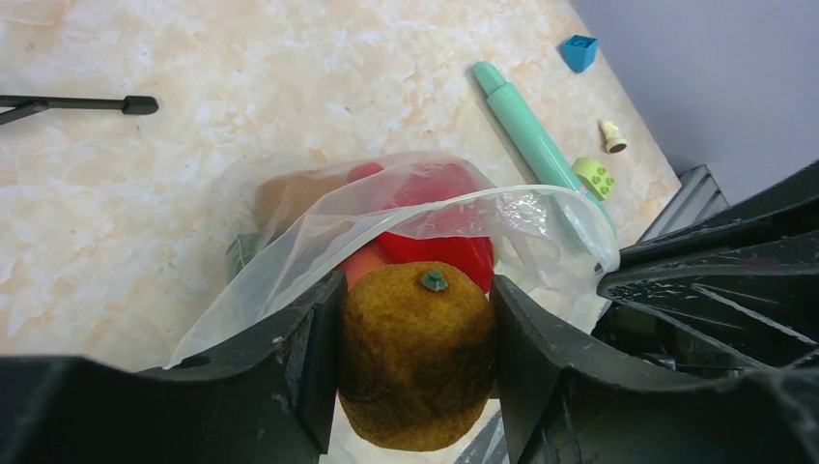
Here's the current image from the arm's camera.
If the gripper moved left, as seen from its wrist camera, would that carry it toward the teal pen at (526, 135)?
no
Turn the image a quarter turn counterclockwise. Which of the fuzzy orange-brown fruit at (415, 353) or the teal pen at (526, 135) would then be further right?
the fuzzy orange-brown fruit
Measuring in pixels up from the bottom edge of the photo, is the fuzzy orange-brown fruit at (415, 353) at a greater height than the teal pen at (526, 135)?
no
